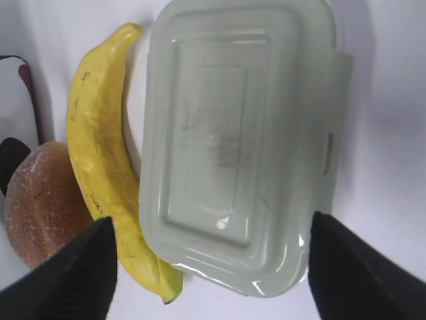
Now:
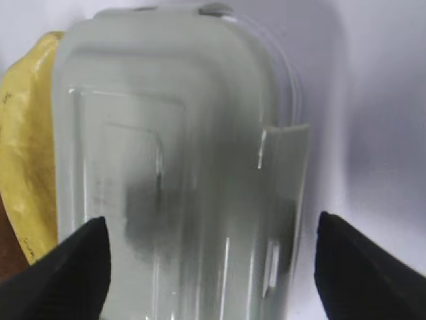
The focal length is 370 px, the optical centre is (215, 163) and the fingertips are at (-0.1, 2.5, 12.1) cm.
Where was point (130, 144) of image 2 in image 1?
[221, 78]
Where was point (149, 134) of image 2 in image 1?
[239, 68]
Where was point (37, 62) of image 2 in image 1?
[113, 47]
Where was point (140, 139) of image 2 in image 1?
[229, 73]
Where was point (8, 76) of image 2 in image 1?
[87, 57]
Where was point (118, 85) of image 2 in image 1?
[216, 32]
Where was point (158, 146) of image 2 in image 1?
[244, 75]
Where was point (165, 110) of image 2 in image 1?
[253, 46]
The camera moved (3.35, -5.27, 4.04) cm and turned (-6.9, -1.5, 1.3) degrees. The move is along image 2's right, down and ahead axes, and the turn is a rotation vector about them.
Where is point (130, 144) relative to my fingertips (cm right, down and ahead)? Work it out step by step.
In image 1: (221, 78)
Lens distortion: small
Corrected for the turn = (221, 78) rotated by (6.9, 1.5, -1.3) degrees = (229, 29)
Disparity in y = 29 - 144 = -115 px
Pixels from centre = 29 - 163 = -134 px
Depth = (focal length * move down - pixels from centre * move ahead) / disparity = (370 * (-5.27) - (-134) * 4.04) / (-115) = (-1949.9 - (-541.36)) / (-115) = -1408.54 / (-115) = 12.2 cm
Right of the camera = (x - centre x) * depth / focal length = (130 - 215) * 12.2 / 370 = -2.8 cm
Down from the camera = (y - centre y) * depth / focal length = (144 - 163) * 12.2 / 370 = -0.6 cm
From the fingertips = (right, down, depth) - fingertips = (-2.8, -0.6, 12.2) - (-0.1, 2.5, 12.1) = (-2.7, -3.1, 0.1) cm
Would closing now pinch that exact spot? no
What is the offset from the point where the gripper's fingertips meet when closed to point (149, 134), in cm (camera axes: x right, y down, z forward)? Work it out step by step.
In image 1: (239, 68)
Lens distortion: small
Corrected for the turn = (239, 68) rotated by (6.9, 1.5, -1.3) degrees = (247, 18)
Disparity in y = 18 - 134 = -116 px
Pixels from centre = 18 - 163 = -145 px
Depth = (focal length * move down - pixels from centre * move ahead) / disparity = (370 * (-5.27) - (-145) * 4.04) / (-116) = (-1949.9 - (-585.8)) / (-116) = -1364.1 / (-116) = 11.8 cm
Right of the camera = (x - centre x) * depth / focal length = (149 - 215) * 11.8 / 370 = -2.1 cm
Down from the camera = (y - centre y) * depth / focal length = (134 - 163) * 11.8 / 370 = -0.9 cm
From the fingertips = (right, down, depth) - fingertips = (-2.1, -0.9, 11.8) - (-0.1, 2.5, 12.1) = (-2.0, -3.4, -0.3) cm
Would closing now pinch that exact spot? no
